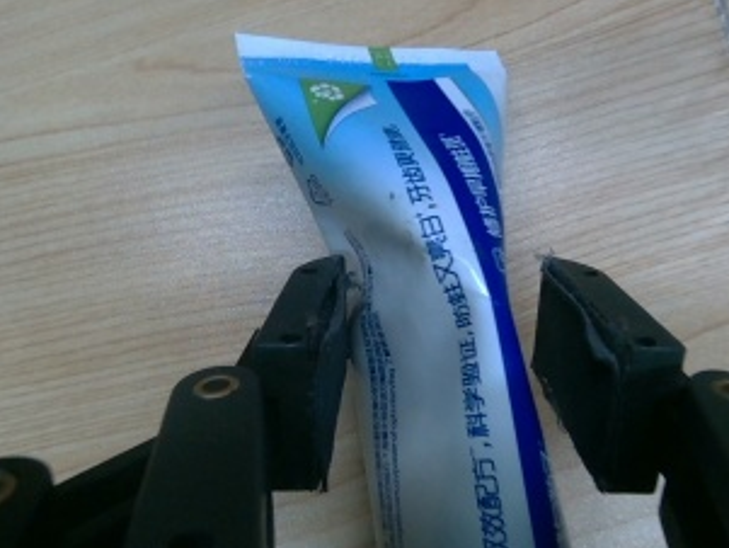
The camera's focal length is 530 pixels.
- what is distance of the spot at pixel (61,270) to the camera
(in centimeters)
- About 13.5 cm.
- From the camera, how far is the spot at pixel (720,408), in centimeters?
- Roughly 6.1 cm.
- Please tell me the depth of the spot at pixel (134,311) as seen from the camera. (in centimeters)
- 13.1 cm, roughly.
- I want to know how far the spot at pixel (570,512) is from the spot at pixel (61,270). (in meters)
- approx 0.133 m
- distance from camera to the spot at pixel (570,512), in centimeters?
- It's roughly 11.1 cm from the lens.
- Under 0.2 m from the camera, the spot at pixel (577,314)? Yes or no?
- Yes.
